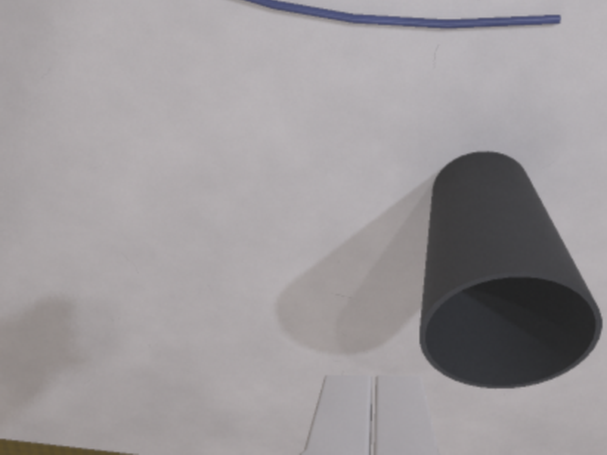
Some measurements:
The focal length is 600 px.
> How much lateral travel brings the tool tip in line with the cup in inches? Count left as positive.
-2.7
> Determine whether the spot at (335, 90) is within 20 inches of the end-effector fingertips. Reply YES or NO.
YES
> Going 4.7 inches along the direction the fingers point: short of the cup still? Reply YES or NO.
YES
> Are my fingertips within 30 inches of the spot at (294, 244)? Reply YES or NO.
YES
